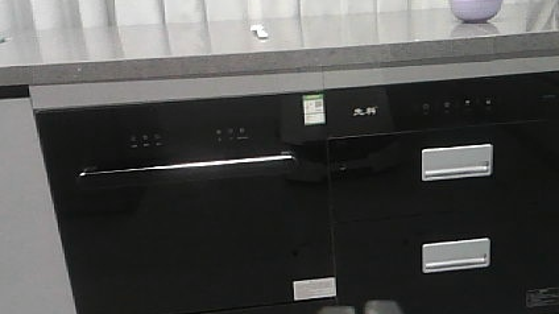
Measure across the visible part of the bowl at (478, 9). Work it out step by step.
True size ≈ 11.4 cm
Endpoints: (451, 9), (500, 9)
Size in the image = 500 - 451 = 49 px
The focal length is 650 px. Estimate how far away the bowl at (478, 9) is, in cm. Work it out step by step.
Distance = focal length · true size / size in the image = 650 · 11.4 / 49 = 151.2 cm
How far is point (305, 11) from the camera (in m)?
1.913
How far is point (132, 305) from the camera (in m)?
1.472
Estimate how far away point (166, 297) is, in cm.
147.9
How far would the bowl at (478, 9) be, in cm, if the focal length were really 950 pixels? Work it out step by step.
Distance = focal length · true size / size in the image = 950 · 11.4 / 49 = 221.0 cm
